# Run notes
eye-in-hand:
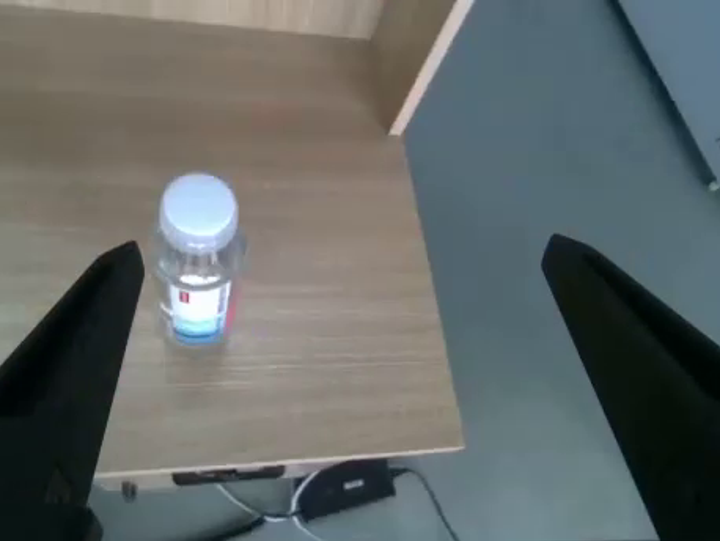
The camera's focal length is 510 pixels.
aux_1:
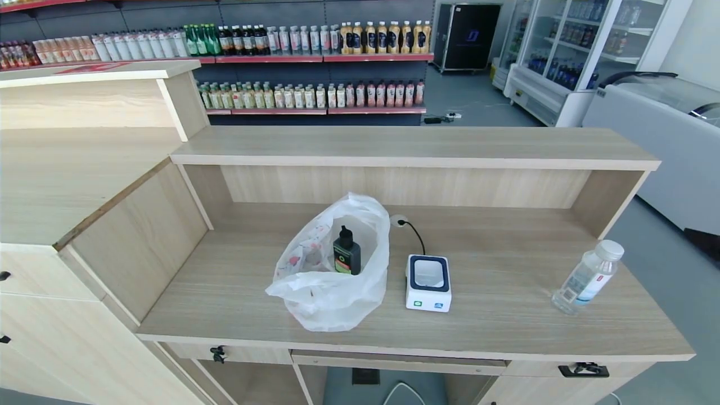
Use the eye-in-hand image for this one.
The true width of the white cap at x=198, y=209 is 4.4cm.
